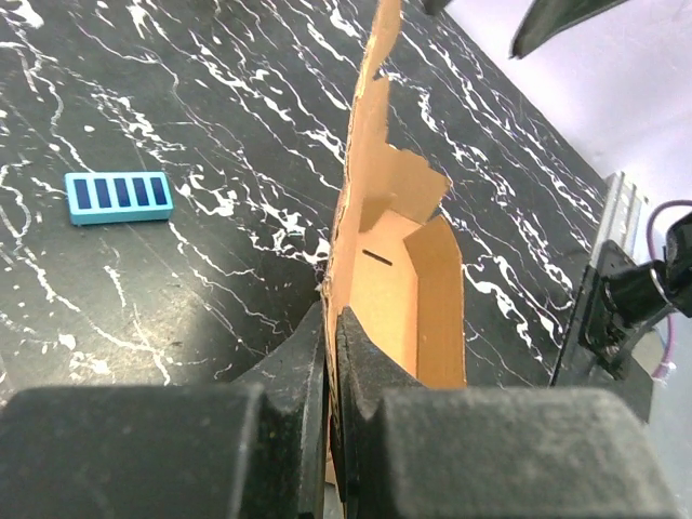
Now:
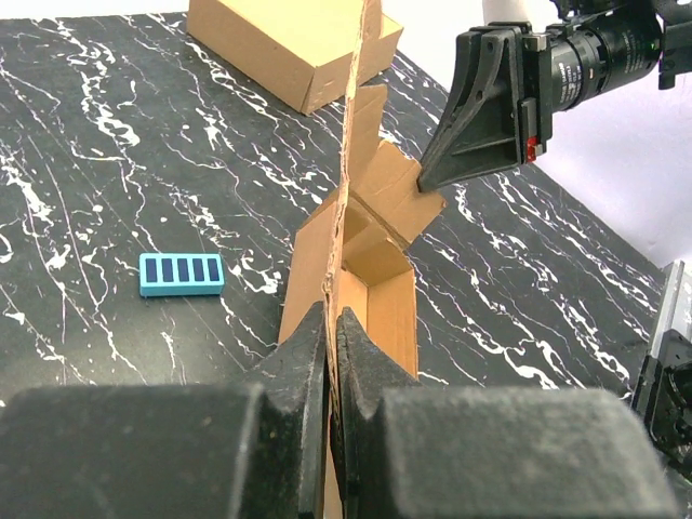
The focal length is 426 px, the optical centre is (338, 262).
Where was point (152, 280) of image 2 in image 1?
[86, 206]
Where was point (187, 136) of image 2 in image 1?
[106, 18]
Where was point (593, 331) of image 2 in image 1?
[543, 244]
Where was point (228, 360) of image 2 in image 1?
[186, 294]
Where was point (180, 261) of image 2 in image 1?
[116, 181]
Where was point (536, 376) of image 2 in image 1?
[493, 291]
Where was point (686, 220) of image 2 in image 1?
[633, 131]
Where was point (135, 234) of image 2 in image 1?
[55, 147]
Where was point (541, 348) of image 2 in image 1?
[498, 263]
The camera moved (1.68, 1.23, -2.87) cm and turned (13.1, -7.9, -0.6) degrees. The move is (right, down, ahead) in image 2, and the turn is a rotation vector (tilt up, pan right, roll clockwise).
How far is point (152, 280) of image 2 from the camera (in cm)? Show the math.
Same point in image 1: (86, 206)
Lens distortion: small
With the camera's turn undone = (86, 206) rotated by (-13.1, 7.9, 0.6) degrees = (161, 302)
Disparity in y = 302 - 280 = 22 px
Pixels from centre = 302 - 262 = 40 px
Depth = (focal length * move down - pixels from centre * move ahead) / disparity = (426 * 1.23 - 40 * (-2.87)) / 22 = (523.98 - (-114.8)) / 22 = 638.78 / 22 = 29.0 cm
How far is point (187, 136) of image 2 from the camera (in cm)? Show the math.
Same point in image 1: (106, 18)
Lens distortion: small
With the camera's turn undone = (106, 18) rotated by (-13.1, 7.9, 0.6) degrees = (196, 142)
Disparity in x = 196 - 187 = 9 px, too small to triangulate
Estimated depth ≈ 41.5 cm
